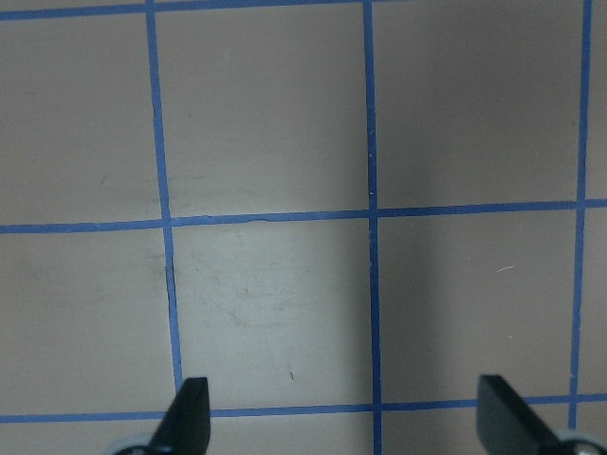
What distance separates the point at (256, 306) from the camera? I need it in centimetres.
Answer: 52.5 cm
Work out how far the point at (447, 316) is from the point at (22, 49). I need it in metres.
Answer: 0.577 m
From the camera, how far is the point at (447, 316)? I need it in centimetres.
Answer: 52.5 cm
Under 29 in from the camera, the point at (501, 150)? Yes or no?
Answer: Yes
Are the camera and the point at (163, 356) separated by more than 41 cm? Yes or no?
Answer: Yes
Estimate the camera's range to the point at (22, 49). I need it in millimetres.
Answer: 491 mm
